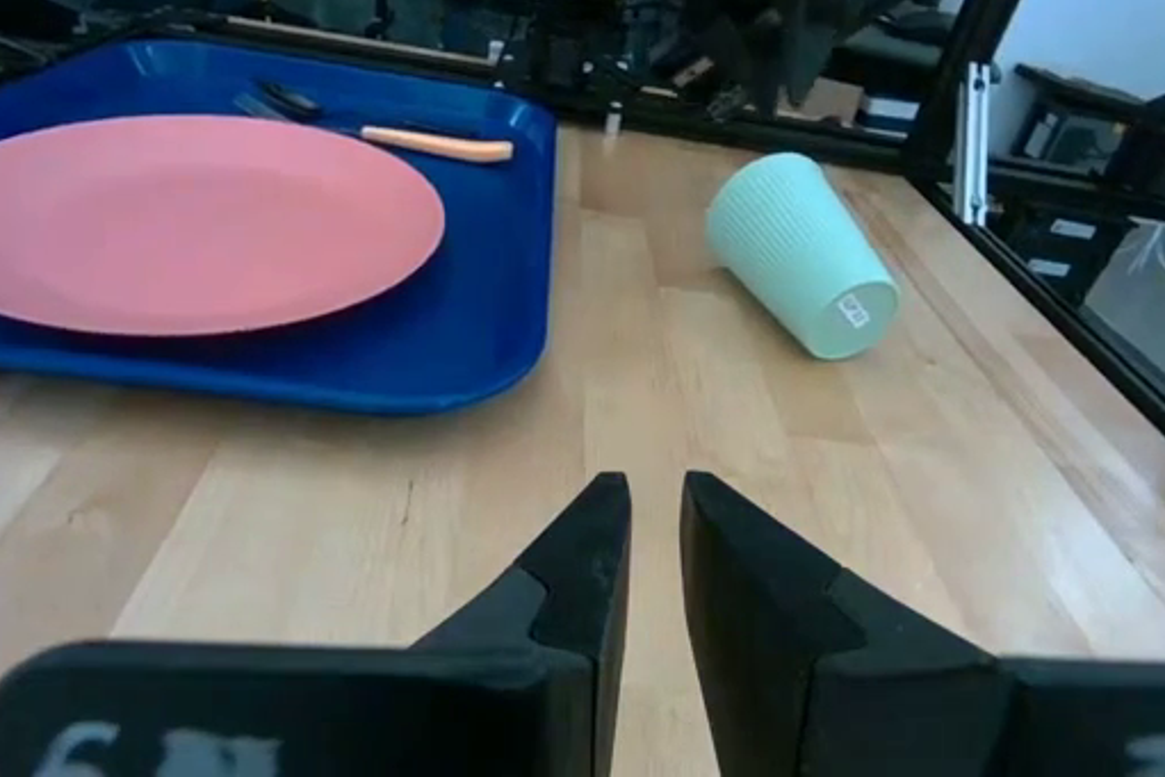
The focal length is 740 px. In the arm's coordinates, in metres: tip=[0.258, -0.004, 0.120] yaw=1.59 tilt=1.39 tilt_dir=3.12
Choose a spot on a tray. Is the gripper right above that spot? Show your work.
Tray: pixel (418, 354)
Going straight down, the gripper lands: below the picture
Error right in the picture ~ -0.070 m
Error up in the picture ~ 0.229 m
Picture right, in the arm's axes = (cos(yaw), sin(yaw)) = (cos(1.59), sin(1.59)) = (-0.019, 1.000)
Picture up, in the arm's axes = (-sin(yaw), cos(yaw)) = (-1.000, -0.019)
Move = error right * picture right + error up * picture up = -0.070 * (-0.019, 1.000) + 0.229 * (-1.000, -0.019) = (-0.228, -0.074) m
Goal = tip + move = (0.258, -0.004) + (-0.228, -0.074) = (0.030, -0.078) m
Length of the move = sqrt((-0.228)**2 + (-0.074)**2) = 0.240 m
Lined up (within 0.02 m)? 0.240 >= 0.02, so no
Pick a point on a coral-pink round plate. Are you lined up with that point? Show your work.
Coral-pink round plate: pixel (144, 226)
Going straight down, the gripper lands: below the picture
Error right in the picture ~ -0.235 m
Error up in the picture ~ 0.303 m
Picture right, in the arm's axes = (cos(yaw), sin(yaw)) = (cos(1.59), sin(1.59)) = (-0.019, 1.000)
Picture up, in the arm's axes = (-sin(yaw), cos(yaw)) = (-1.000, -0.019)
Move = error right * picture right + error up * picture up = -0.235 * (-0.019, 1.000) + 0.303 * (-1.000, -0.019) = (-0.299, -0.241) m
Goal = tip + move = (0.258, -0.004) + (-0.299, -0.241) = (-0.041, -0.245) m
Length of the move = sqrt((-0.299)**2 + (-0.241)**2) = 0.384 m
Lined up (within 0.02 m)? 0.384 >= 0.02, so no
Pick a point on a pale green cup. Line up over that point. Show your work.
Pale green cup: pixel (787, 238)
Going straight down, the gripper lands: below the picture
Error right in the picture ~ 0.113 m
Error up in the picture ~ 0.303 m
Picture right, in the arm's axes = (cos(yaw), sin(yaw)) = (cos(1.59), sin(1.59)) = (-0.019, 1.000)
Picture up, in the arm's axes = (-sin(yaw), cos(yaw)) = (-1.000, -0.019)
Move = error right * picture right + error up * picture up = 0.113 * (-0.019, 1.000) + 0.303 * (-1.000, -0.019) = (-0.305, 0.107) m
Goal = tip + move = (0.258, -0.004) + (-0.305, 0.107) = (-0.047, 0.103) m
Length of the move = sqrt((-0.305)**2 + 0.107**2) = 0.323 m
Lined up before the move (within 0.02 m)? 0.323 >= 0.02, so no
